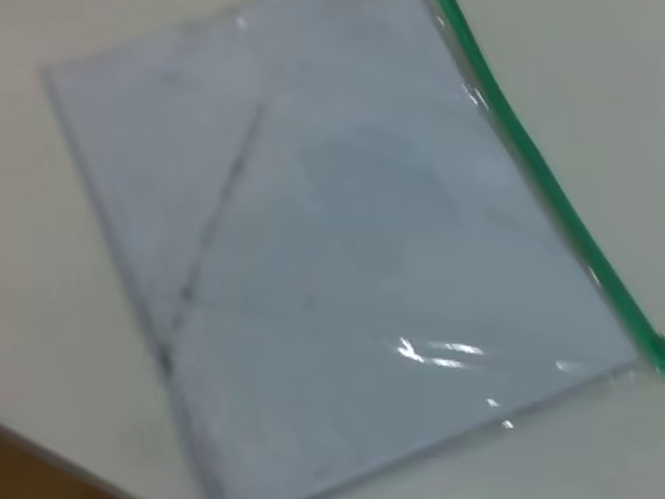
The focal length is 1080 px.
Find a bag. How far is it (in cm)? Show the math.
Pixel: (341, 229)
Endpoints: (136, 311), (534, 145)
Apparent size = √((534 − 136)² + (311 − 145)²) = 431 px
Actual size ≈ 23.4 cm
Depth = focal length × actual size / apparent size = 1080 × 23.4 / 431 = 58.6 cm
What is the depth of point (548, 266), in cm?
56.8
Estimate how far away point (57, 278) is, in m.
0.56
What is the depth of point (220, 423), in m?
0.52
